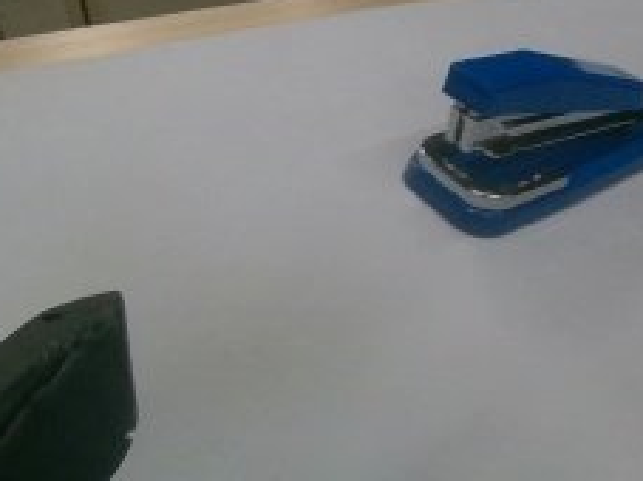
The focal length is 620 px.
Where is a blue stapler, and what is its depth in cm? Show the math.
Location: (553, 131)
Edge pixels: (405, 180), (639, 79)
Size in the image = sqrt((639 - 405)^2 + (180 - 79)^2) = 255 px
Physical size: about 11.6 cm
Distance from the camera = focal length * physical size / size in the image = 620 * 11.6 / 255 = 28.2 cm
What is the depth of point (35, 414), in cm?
6.7
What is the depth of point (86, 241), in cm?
23.2
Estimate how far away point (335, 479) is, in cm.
16.7
